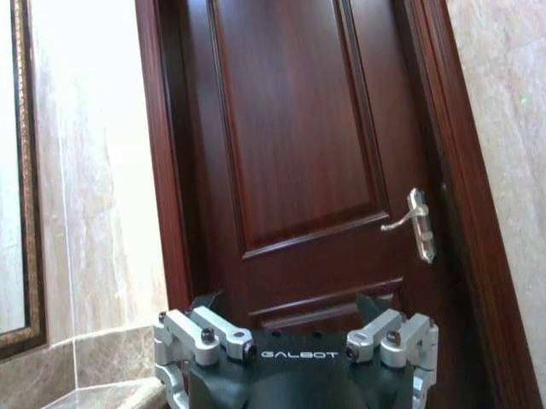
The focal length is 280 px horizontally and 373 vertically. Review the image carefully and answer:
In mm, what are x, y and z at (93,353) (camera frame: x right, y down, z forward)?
(-551, 328, 837)

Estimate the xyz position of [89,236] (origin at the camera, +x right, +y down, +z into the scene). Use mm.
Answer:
(-611, 68, 907)

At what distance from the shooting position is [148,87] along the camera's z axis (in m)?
0.865

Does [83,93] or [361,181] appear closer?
[361,181]

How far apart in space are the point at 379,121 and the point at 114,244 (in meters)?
0.848

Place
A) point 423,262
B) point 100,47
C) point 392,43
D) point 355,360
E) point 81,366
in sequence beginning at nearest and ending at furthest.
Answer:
point 355,360
point 423,262
point 392,43
point 81,366
point 100,47

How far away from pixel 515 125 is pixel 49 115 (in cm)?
137.6

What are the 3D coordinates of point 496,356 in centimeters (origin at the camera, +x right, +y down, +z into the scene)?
(45.6, 22.9, 57.0)

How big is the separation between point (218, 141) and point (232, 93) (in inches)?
5.04

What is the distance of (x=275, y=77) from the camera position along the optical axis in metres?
0.875

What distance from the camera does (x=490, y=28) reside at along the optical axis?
0.629 metres

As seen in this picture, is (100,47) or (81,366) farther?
(100,47)

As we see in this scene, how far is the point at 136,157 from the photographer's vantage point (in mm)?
881

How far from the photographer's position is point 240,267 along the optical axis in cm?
85.8

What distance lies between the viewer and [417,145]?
0.735 meters

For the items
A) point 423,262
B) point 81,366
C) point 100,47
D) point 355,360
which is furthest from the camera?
point 100,47

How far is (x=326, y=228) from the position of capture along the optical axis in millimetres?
794

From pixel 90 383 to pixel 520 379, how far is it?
1.083 m

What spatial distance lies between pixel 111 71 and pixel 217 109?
37.8 cm

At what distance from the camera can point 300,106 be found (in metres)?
0.844

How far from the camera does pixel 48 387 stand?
30.56 inches

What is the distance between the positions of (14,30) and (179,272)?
786 mm

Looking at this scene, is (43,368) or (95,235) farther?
(95,235)
